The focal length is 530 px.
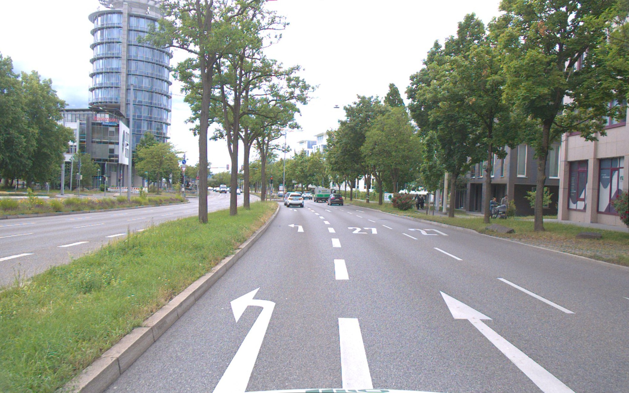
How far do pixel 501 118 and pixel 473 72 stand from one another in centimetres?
779

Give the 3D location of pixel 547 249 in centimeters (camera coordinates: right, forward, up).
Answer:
(691, 1599, -162)

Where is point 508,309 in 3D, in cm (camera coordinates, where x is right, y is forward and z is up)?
(254, 711, -149)

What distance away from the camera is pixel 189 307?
670 centimetres

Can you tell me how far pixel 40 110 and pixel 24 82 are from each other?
14.6 ft

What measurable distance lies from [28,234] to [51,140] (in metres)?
53.7

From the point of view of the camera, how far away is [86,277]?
696cm

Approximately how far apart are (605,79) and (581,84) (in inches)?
61.6

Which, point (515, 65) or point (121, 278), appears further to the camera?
point (515, 65)

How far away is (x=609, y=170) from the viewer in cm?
2968

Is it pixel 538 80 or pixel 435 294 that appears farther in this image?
pixel 538 80

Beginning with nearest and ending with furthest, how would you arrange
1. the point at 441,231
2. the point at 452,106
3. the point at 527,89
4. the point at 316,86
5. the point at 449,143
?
1. the point at 527,89
2. the point at 441,231
3. the point at 452,106
4. the point at 449,143
5. the point at 316,86

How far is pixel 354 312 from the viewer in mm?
6836

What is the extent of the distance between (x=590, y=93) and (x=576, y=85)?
1502mm

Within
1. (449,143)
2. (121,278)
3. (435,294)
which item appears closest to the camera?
(121,278)

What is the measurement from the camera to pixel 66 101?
68.6 metres

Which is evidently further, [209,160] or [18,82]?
[18,82]

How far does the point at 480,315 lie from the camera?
671 centimetres

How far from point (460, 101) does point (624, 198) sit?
370 inches

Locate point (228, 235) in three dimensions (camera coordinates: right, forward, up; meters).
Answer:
(-2.30, 13.37, -1.03)

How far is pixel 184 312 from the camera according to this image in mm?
6492

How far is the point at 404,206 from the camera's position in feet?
156

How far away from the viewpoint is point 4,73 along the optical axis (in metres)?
58.2
